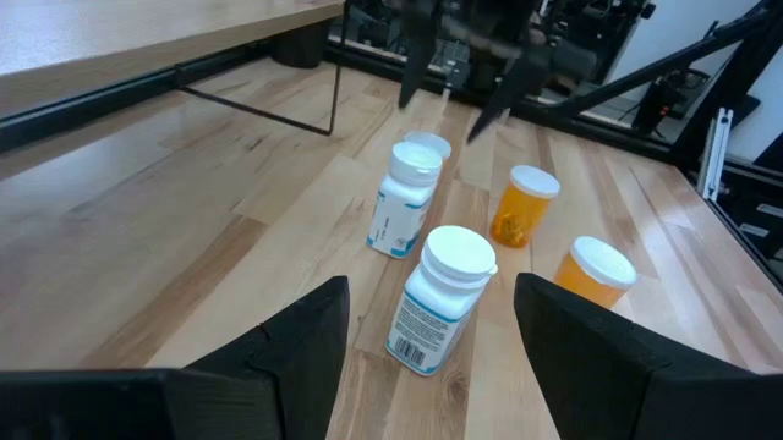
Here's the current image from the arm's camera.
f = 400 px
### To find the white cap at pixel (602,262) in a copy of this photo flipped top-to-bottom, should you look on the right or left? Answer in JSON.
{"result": "right"}

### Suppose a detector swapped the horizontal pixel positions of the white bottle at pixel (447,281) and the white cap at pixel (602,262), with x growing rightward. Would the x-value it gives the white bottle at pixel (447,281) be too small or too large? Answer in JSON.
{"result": "too large"}

